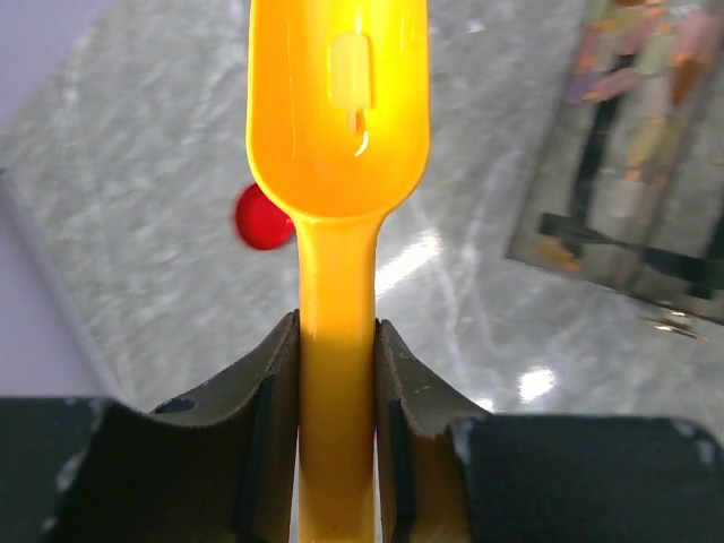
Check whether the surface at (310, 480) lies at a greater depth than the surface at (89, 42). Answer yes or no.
no
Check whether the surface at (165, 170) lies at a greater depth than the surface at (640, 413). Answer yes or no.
yes
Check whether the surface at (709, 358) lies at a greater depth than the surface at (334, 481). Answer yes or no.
yes
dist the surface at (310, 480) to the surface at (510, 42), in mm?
About 364 millimeters, straight-line.
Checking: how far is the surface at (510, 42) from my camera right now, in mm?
356 millimeters from the camera.
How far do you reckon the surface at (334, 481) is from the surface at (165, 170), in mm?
It's about 421 millimeters.
